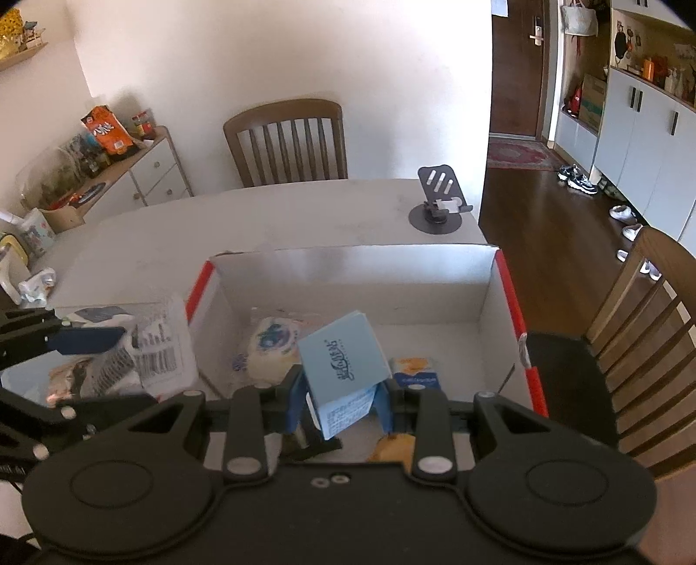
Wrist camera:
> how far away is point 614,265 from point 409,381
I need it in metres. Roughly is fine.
Approx. 1.82 metres
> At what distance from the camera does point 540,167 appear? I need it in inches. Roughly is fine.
Approx. 79 inches
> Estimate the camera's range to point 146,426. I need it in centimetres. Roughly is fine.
Approx. 7 centimetres
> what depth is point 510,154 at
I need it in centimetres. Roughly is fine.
Approx. 217 centimetres
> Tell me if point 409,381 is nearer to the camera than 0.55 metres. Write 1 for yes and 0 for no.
1
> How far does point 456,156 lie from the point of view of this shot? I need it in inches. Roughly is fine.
Approx. 45 inches
